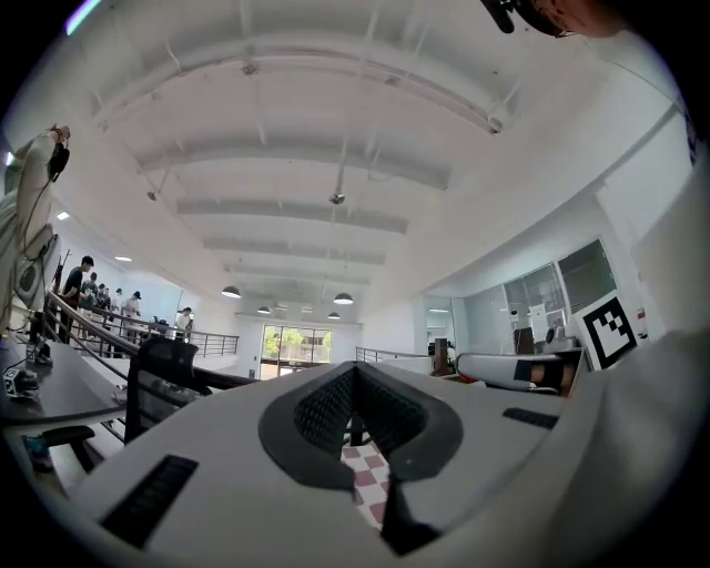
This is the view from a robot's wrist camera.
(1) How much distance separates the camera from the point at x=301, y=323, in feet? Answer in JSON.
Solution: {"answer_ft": 22}
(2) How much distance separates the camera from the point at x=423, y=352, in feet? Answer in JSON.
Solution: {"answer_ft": 11}
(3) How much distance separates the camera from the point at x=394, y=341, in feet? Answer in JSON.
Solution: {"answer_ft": 14}
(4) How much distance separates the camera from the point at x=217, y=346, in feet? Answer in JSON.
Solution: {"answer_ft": 17}
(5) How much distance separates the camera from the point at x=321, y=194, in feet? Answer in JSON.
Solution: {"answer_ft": 10}
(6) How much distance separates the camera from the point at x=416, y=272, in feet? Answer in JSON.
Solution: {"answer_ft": 11}
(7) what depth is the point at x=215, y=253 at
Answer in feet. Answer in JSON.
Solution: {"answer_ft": 15}
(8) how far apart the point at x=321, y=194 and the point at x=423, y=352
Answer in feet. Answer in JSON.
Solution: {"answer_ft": 13}
